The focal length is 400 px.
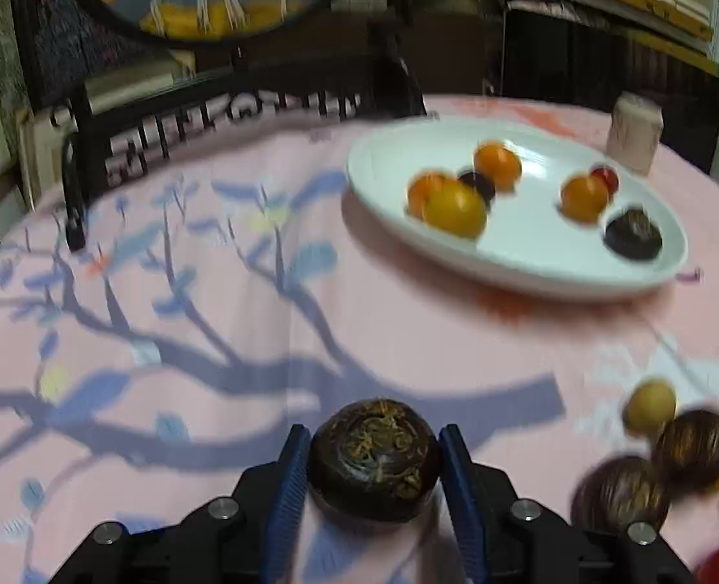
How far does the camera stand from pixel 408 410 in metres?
0.12

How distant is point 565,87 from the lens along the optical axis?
6.383 feet

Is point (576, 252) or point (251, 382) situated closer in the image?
point (251, 382)

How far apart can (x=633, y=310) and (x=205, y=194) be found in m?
0.33

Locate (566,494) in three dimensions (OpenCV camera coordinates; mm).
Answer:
(81, 77, 124)

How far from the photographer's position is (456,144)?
0.35 metres

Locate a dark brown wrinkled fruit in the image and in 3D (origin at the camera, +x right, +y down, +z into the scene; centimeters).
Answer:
(373, 458), at (0.4, 4.6, 10.3)

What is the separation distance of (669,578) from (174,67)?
1.24m

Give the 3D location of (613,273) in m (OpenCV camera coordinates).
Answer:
(0.164, -0.016, 0.221)

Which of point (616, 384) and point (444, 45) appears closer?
point (616, 384)

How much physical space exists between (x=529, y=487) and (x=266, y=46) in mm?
1161

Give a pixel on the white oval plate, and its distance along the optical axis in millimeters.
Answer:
(542, 271), 170 millimeters

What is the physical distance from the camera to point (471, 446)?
0.473 ft

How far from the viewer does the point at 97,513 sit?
0.12m

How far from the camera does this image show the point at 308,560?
0.362 ft

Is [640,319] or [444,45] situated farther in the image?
[444,45]

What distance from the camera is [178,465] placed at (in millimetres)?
138

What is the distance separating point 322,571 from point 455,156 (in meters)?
0.33

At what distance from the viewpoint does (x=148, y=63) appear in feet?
2.87
